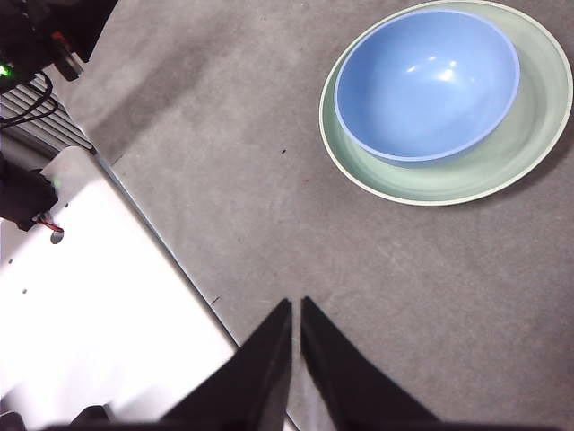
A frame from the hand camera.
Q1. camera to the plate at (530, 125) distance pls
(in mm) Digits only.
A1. 324

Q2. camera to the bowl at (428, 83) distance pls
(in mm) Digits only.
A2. 365

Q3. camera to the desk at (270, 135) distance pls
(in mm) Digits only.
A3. 416

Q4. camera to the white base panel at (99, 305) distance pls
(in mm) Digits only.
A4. 411

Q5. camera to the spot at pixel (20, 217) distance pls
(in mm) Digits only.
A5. 462

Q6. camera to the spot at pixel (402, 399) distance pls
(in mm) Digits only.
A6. 72

